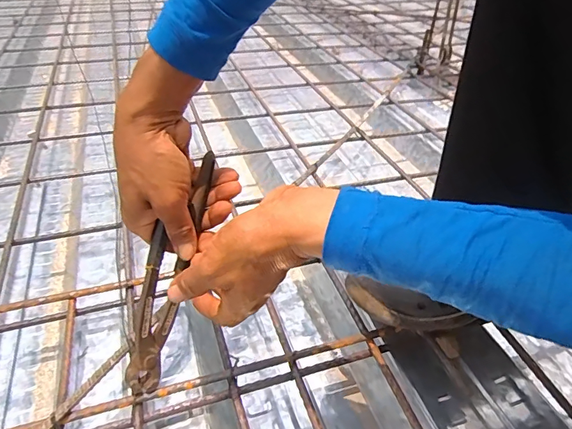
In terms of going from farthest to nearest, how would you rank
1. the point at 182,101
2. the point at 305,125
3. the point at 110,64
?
the point at 110,64 > the point at 305,125 > the point at 182,101

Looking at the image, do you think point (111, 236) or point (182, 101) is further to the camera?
point (111, 236)

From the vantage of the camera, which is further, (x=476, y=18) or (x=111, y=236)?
(x=111, y=236)

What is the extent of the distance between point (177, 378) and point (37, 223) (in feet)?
1.391

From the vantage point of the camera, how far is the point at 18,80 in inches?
46.97

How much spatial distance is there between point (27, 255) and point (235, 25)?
0.504 m

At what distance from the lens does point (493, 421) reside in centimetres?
42.3

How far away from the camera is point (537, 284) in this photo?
239 mm

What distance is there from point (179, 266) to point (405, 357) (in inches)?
10.41

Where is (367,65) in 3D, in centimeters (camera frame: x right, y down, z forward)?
(22.9, -41.9, 121.6)

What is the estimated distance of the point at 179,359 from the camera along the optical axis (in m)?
0.483

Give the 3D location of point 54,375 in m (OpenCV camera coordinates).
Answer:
(-0.267, 0.185, 0.498)

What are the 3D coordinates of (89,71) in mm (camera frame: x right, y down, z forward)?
(-522, -381, 1148)

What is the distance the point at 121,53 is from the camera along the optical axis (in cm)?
124.4

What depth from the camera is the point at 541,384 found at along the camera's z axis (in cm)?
43.3

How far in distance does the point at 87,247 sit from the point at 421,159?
622 mm

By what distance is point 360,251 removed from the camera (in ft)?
0.883

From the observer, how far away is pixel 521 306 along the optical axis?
243 millimetres

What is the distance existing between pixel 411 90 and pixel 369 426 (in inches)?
35.37

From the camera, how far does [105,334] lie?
500 millimetres

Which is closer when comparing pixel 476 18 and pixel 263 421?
pixel 476 18

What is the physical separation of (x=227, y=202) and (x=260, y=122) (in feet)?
1.823

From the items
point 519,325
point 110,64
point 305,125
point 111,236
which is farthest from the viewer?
point 110,64
